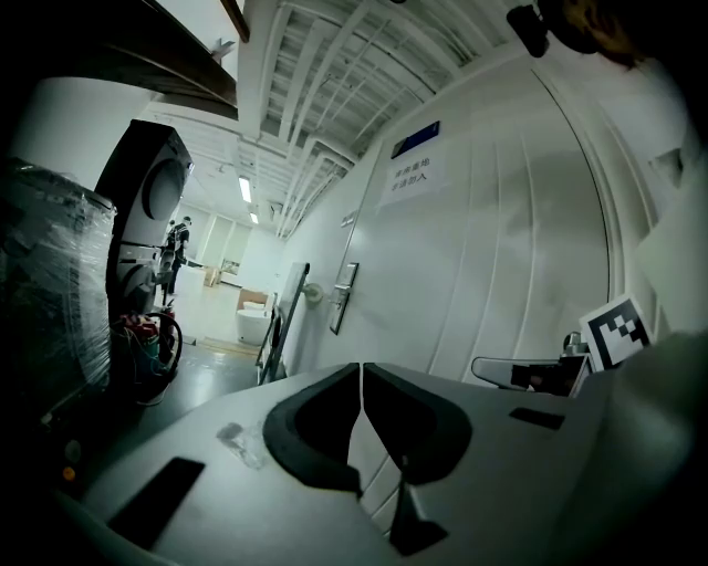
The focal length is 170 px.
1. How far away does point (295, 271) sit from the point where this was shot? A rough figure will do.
Maybe 47 in.
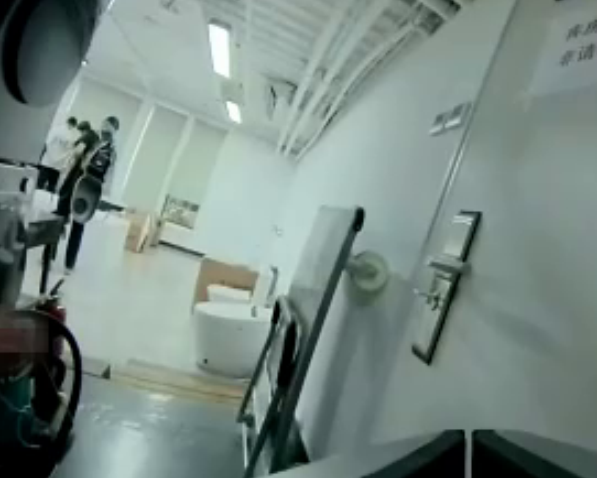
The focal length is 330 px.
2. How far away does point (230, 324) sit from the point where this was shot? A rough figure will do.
Maybe 102 in.
